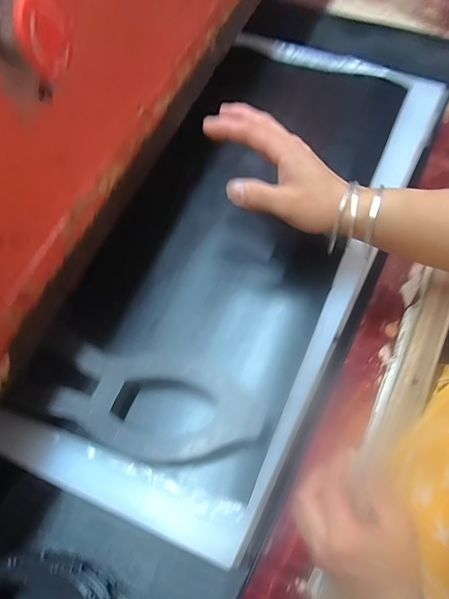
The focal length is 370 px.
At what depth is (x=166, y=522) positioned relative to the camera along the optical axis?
10.68 inches

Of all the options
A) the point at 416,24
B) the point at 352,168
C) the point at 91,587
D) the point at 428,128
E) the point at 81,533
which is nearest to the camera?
the point at 91,587

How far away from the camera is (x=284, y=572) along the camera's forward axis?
0.906ft

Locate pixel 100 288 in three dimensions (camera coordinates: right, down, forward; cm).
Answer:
(-12.0, 0.3, 40.6)

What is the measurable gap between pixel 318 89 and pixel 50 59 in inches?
15.39

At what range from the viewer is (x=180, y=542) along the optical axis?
0.261 m

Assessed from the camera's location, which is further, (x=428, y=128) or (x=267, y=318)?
(x=428, y=128)

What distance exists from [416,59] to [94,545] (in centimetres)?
75.8

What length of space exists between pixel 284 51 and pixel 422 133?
20.6 centimetres

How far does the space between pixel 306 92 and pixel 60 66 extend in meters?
0.383

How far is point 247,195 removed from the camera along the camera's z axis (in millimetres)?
343

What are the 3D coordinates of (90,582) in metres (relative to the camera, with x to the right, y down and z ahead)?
(-0.111, 0.233, 0.262)

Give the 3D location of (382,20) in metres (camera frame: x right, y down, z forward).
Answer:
(0.258, -0.407, 0.697)

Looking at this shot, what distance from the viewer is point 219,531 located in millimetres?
261

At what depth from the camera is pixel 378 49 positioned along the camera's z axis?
0.658 metres

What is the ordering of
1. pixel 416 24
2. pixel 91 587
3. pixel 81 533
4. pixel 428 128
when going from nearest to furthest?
pixel 91 587 < pixel 81 533 < pixel 428 128 < pixel 416 24

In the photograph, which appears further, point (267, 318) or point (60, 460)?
point (267, 318)

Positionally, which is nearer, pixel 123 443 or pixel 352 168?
pixel 123 443

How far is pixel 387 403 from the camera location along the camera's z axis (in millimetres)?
328

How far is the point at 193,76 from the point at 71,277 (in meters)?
0.255

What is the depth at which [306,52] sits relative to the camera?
567 millimetres

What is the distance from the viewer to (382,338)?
393mm

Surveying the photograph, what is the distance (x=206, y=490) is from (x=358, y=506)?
12.7 cm
